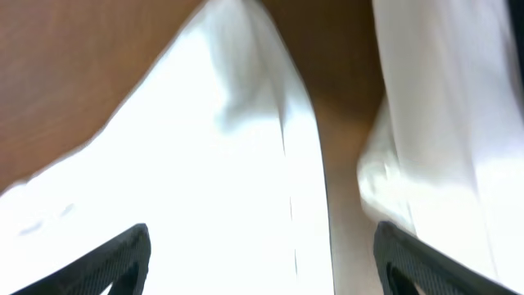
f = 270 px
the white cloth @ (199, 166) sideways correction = left by 3.9 centimeters
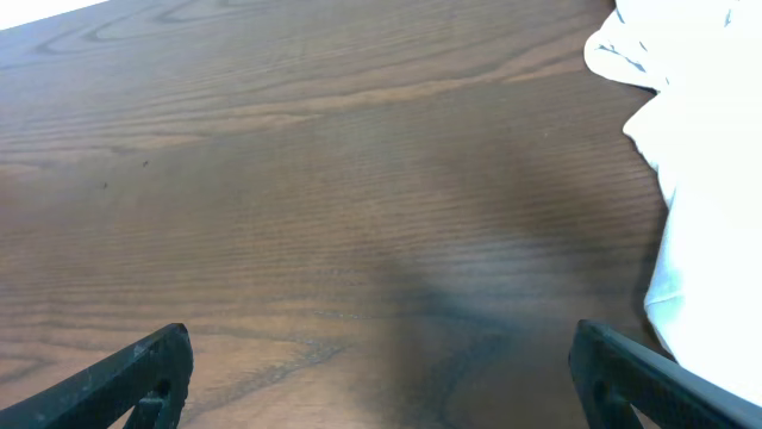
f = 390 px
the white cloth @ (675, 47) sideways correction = right by 17.9 centimeters
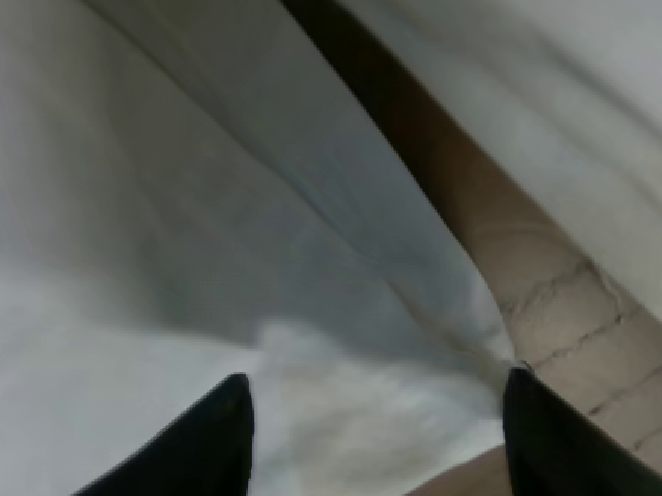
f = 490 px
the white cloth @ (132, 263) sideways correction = left by 5.2 centimeters
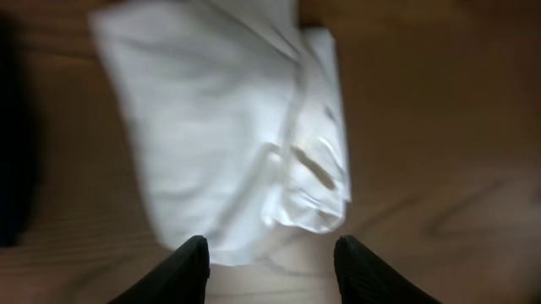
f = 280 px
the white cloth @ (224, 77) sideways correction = left by 4.0 centimeters
